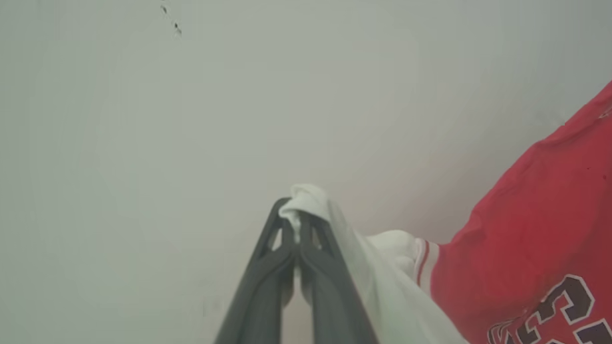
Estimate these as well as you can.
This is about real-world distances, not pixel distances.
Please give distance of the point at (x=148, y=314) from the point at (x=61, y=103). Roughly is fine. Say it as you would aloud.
twenty-two centimetres
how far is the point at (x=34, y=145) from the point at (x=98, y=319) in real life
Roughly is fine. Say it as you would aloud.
seventeen centimetres
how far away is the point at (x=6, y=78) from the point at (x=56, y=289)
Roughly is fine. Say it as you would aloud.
twenty centimetres
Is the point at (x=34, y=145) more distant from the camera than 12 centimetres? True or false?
true
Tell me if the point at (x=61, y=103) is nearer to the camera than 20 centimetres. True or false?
false
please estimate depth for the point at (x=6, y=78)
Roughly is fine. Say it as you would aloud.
twenty-nine centimetres
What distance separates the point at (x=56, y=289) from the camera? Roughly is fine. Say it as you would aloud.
twenty-eight centimetres
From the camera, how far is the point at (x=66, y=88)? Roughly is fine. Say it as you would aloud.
thirty-one centimetres
